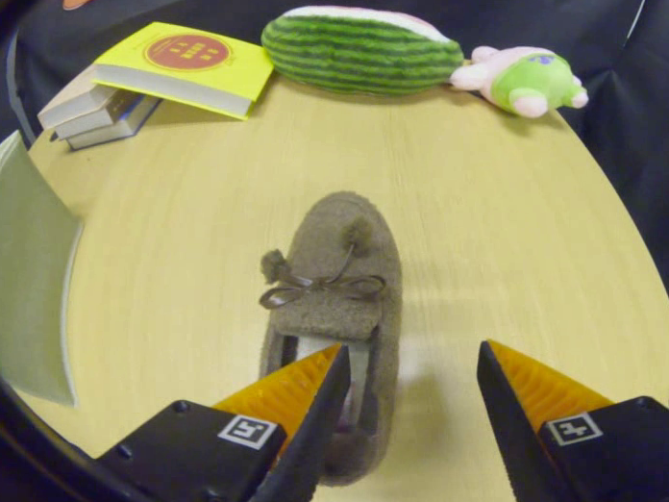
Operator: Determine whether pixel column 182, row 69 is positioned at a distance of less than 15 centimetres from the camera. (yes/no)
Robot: No
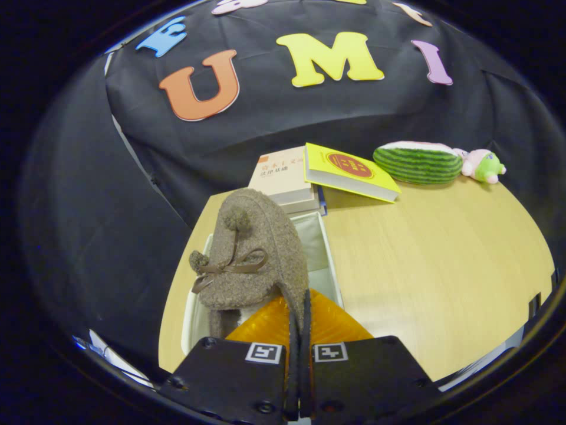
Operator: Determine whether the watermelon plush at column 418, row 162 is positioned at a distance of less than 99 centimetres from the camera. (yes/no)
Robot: Yes
